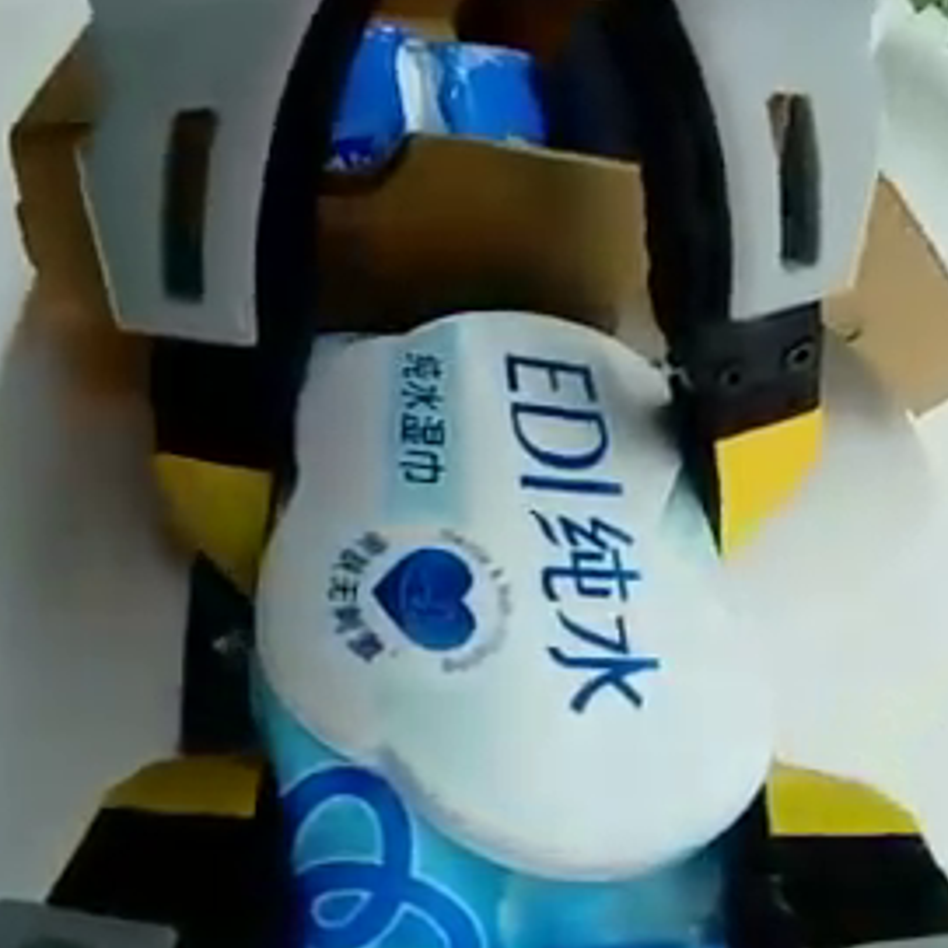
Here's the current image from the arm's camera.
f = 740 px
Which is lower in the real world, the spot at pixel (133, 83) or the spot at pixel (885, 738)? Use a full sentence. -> Of the spot at pixel (133, 83) and the spot at pixel (885, 738), the spot at pixel (885, 738) is lower.
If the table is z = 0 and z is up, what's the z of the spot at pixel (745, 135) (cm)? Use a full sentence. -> Relative to the table, the height of the spot at pixel (745, 135) is 13.6cm.
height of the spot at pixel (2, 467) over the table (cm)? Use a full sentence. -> Measured up from the table, the spot at pixel (2, 467) is at 0.0cm.
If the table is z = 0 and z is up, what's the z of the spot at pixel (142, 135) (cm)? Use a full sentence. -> Relative to the table, the height of the spot at pixel (142, 135) is 12.1cm.
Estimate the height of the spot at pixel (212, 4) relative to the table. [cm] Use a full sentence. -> Relative to the table, the height of the spot at pixel (212, 4) is 14.0cm.
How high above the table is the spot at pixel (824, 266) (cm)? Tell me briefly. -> The spot at pixel (824, 266) is 12.0cm above the table.
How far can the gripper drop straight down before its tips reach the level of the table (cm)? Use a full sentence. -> To bring its tips level with the table, the hand must descend 4.4cm.
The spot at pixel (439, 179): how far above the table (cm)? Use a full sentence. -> Relative to the table, the height of the spot at pixel (439, 179) is 8.2cm.
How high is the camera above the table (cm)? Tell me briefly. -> The lens's height over the table is 17.3cm.
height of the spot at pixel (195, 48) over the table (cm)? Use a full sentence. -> Relative to the table, the height of the spot at pixel (195, 48) is 13.4cm.
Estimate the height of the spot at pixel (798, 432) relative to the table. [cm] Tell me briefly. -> The spot at pixel (798, 432) is 9.0cm above the table.
